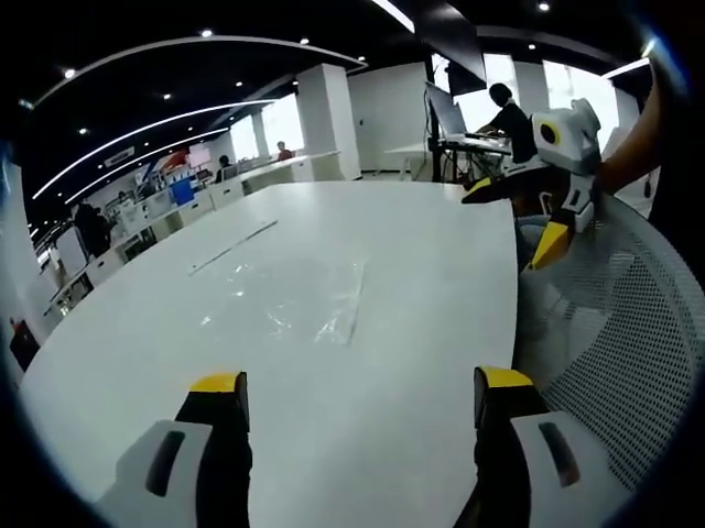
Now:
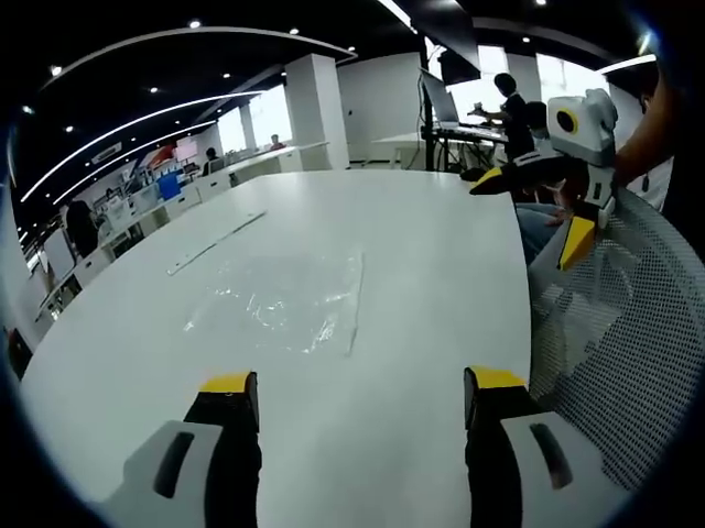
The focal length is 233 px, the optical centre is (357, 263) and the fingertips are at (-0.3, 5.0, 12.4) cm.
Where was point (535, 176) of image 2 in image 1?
[522, 186]
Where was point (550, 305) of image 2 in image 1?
[548, 308]
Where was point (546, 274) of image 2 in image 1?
[539, 279]
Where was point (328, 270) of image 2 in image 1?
[335, 273]
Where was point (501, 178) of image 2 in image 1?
[490, 188]
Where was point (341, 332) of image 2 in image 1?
[343, 330]
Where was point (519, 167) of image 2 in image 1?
[507, 178]
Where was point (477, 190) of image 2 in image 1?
[468, 200]
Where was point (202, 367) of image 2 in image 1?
[208, 364]
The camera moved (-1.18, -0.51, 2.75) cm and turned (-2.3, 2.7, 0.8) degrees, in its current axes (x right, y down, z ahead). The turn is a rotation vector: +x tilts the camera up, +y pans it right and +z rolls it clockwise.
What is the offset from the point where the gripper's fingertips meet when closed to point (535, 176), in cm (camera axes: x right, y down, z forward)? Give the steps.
Same point in image 1: (522, 186)
Lens distortion: too large to triangulate
Estimated depth ≈ 19.8 cm
Right of the camera ≈ 20.8 cm
Down from the camera ≈ -10.2 cm
Offset = (right, down, depth) - fingertips = (20.8, -10.2, 19.8) - (-0.3, 5.0, 12.4) = (21.1, -15.2, 7.4) cm
Between the fingers? no
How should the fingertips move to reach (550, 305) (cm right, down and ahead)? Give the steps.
Same point in image 1: (548, 308)
Lens distortion: too large to triangulate
Estimated depth ≈ 19.2 cm
Right of the camera ≈ 21.7 cm
Down from the camera ≈ 4.7 cm
Offset = (right, down, depth) - fingertips = (21.7, 4.7, 19.2) - (-0.3, 5.0, 12.4) = (22.0, -0.3, 6.8) cm
Between the fingers? no
